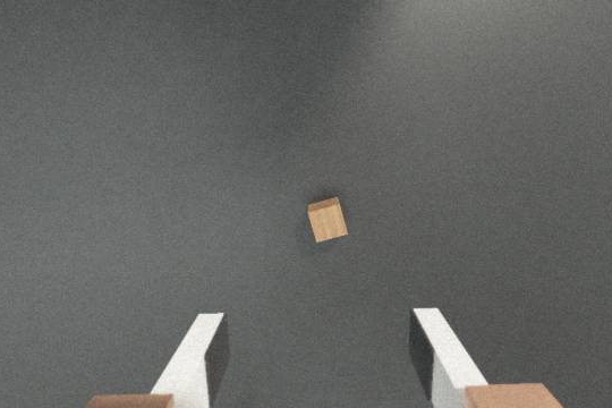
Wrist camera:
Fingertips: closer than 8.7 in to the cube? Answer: yes
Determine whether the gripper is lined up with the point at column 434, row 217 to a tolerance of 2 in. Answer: no
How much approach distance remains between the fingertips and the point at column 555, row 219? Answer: 7.6 in from the fingertips.
